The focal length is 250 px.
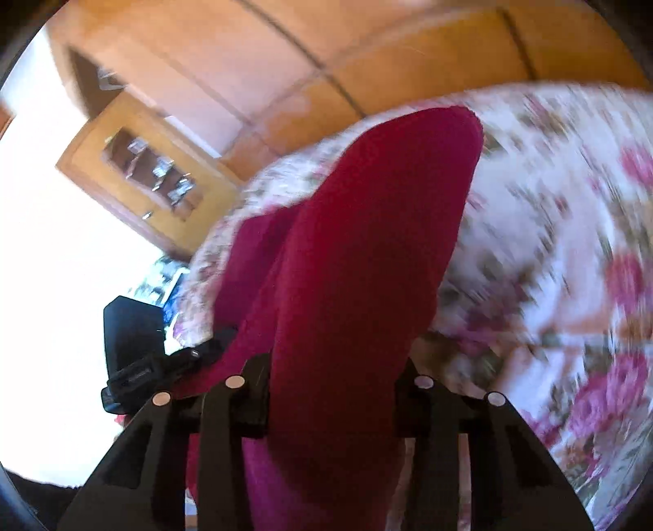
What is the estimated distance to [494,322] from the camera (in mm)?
143

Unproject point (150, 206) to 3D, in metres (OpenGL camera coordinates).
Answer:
(-1.611, 0.617, -1.797)

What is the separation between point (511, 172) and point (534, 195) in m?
0.039

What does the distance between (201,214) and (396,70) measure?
2230 mm

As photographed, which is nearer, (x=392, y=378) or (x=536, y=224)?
(x=392, y=378)

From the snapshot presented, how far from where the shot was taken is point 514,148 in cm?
18.2

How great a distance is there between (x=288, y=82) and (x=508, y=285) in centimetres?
61.2

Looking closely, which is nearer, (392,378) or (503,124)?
(392,378)

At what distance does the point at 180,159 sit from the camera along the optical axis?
1.873 metres

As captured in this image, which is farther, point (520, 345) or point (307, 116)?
point (307, 116)

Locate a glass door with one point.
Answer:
(151,176)

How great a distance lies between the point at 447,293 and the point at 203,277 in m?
0.574

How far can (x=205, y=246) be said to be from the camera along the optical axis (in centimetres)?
63.7

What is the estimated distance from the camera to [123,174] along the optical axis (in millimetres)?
1560

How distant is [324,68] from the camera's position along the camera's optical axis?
397 millimetres

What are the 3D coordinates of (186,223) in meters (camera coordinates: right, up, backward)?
(-1.318, 0.474, -2.044)

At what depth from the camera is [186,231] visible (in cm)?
205.7

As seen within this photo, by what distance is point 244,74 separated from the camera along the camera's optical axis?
0.477 m
